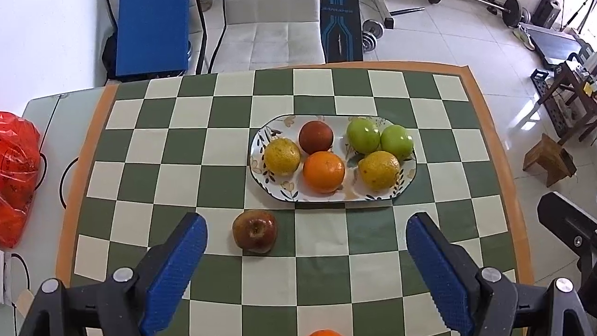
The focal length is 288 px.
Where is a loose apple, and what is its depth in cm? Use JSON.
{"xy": [254, 230], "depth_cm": 36.9}
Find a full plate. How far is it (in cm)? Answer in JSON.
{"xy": [266, 181], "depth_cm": 44.7}
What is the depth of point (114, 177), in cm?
44.9
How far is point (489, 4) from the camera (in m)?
2.140
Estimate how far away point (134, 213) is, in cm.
41.8
